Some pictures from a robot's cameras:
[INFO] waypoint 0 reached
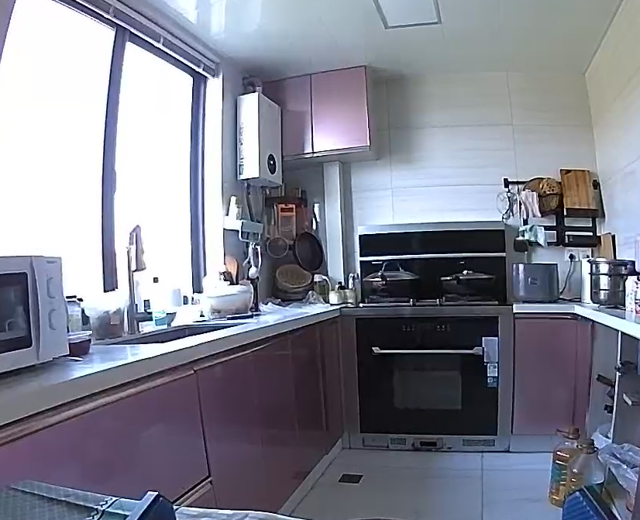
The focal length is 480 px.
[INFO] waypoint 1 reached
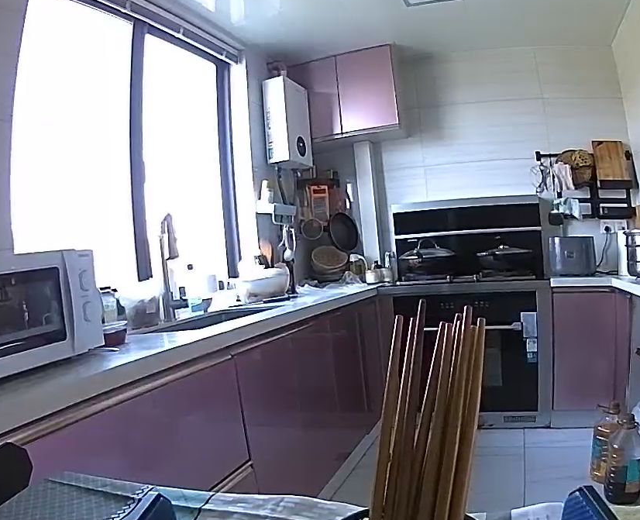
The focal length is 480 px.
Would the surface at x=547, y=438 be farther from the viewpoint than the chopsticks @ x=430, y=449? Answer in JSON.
{"result": true}
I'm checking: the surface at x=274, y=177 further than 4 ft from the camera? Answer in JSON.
{"result": true}
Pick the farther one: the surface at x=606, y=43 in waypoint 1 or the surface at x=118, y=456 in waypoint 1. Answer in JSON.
{"result": "surface at x=606, y=43 in waypoint 1"}
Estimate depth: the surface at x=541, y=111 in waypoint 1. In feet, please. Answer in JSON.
{"result_ft": 8.5}
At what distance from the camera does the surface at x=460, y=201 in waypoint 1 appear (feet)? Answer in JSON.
{"result_ft": 8.8}
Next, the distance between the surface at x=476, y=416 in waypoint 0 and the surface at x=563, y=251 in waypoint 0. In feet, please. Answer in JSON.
{"result_ft": 3.7}
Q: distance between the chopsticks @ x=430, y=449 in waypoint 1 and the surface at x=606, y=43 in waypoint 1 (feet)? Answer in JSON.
{"result_ft": 10.2}
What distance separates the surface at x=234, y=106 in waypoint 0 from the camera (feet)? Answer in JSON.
{"result_ft": 8.6}
